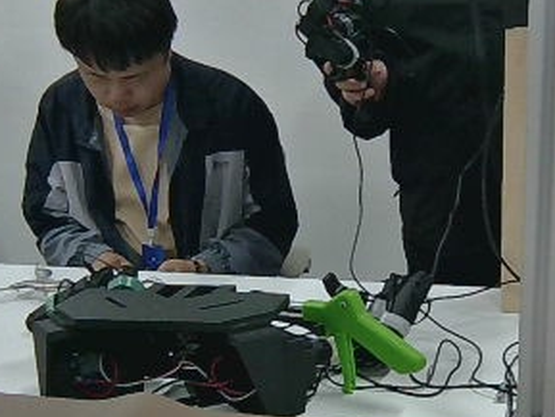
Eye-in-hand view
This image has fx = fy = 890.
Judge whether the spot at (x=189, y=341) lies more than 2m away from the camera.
nope
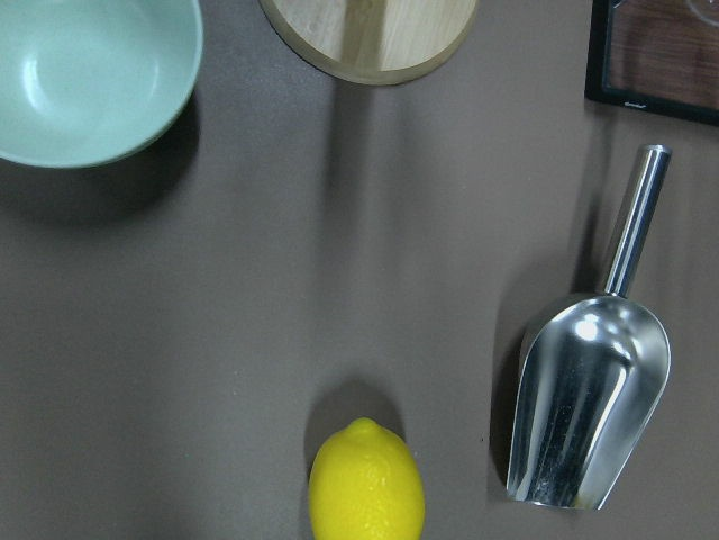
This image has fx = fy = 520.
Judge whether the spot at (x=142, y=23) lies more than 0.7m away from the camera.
nope
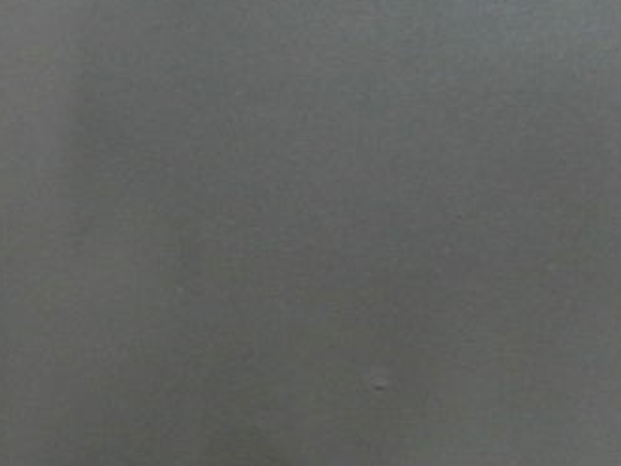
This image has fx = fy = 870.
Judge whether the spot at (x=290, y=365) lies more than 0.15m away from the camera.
yep
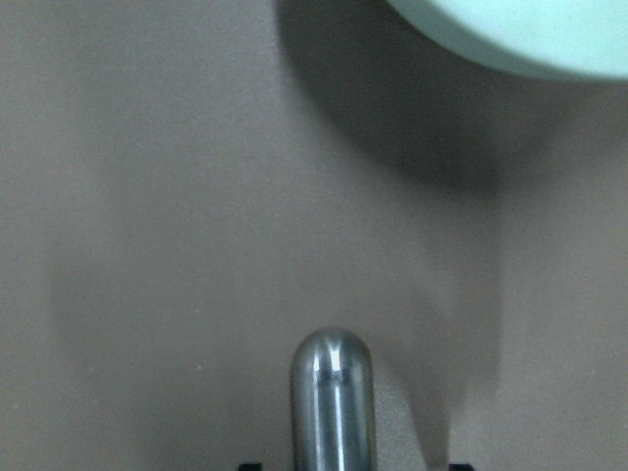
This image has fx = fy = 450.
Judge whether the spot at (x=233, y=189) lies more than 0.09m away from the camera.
yep
